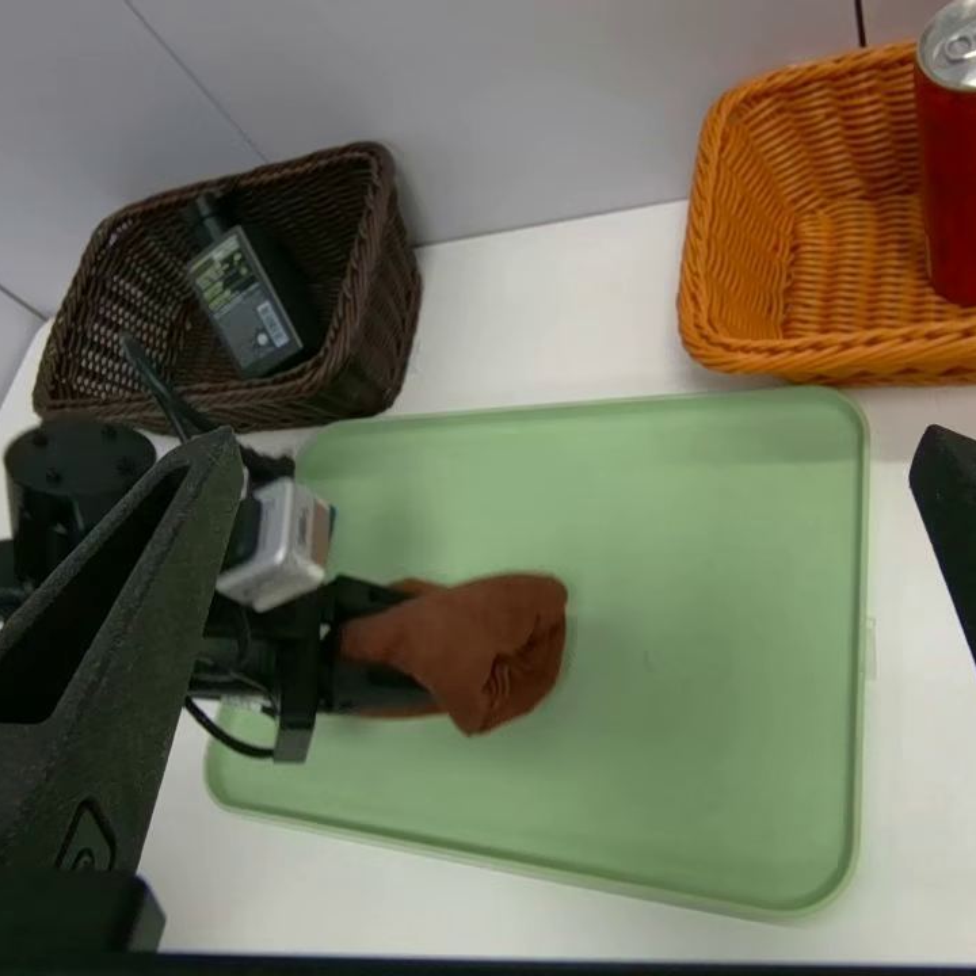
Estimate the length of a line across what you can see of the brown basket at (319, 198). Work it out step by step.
Physical size ≈ 29.6 cm
Edge pixels: (45, 353), (415, 267)
Size in the image = √((415 − 45)² + (353 − 267)²) = 380 px
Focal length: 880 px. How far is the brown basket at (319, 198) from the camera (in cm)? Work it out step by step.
Depth = focal length × physical size / size in the image = 880 × 29.6 / 380 = 68.5 cm
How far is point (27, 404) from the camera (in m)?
0.856
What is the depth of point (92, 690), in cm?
7.5
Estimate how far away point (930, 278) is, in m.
0.472
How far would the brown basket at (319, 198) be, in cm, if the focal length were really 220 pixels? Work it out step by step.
Depth = focal length × physical size / size in the image = 220 × 29.6 / 380 = 17.1 cm
